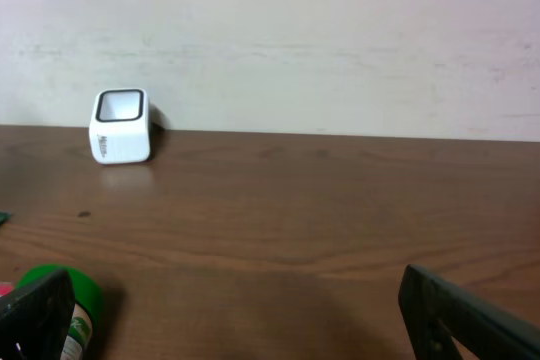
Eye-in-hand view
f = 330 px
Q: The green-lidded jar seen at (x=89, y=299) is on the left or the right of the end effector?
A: Left.
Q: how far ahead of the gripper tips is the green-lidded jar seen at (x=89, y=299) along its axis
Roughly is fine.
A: ~4 inches.
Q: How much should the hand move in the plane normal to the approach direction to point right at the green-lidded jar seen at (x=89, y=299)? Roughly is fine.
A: Left: 4 inches, then down: 4 inches.
